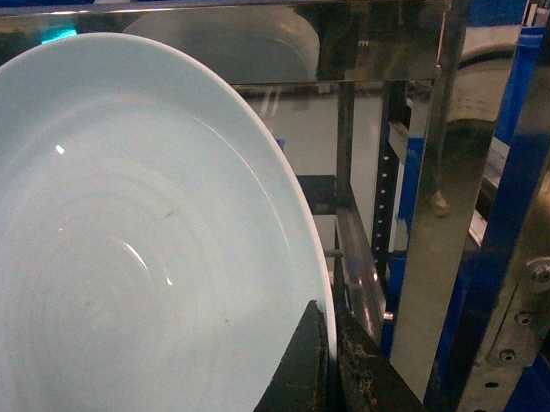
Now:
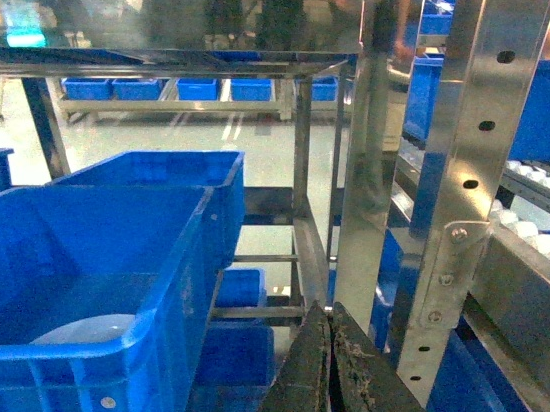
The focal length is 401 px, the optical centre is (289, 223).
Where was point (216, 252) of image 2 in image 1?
hidden
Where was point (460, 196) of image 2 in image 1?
[549, 230]
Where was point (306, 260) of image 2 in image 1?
[351, 257]
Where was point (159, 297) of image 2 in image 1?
hidden
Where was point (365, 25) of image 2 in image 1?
[444, 43]
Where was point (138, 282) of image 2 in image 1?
hidden
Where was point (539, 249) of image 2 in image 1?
out of view
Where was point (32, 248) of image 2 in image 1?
hidden
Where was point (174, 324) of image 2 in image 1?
hidden
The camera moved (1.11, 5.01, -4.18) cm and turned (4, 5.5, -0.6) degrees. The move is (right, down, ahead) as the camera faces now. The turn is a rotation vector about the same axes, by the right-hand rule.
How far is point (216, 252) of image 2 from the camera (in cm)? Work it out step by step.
Match in image 1: hidden, so can't triangulate
Depth by eye ≈ 67.7 cm
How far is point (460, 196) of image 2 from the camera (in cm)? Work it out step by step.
Match in image 1: (549, 230)
Lens distortion: small
Corrected for the turn = (549, 230) rotated by (-4, -5.5, 0.6) degrees = (498, 259)
Disparity in y = 259 - 196 = 63 px
Pixels from centre = 259 - 223 = 36 px
Depth = (focal length · move down - pixels from centre · move ahead) / disparity = (401 · 5.01 - 36 · (-4.18)) / 63 = (2009.01 - (-150.48)) / 63 = 2159.49 / 63 = 34.3 cm
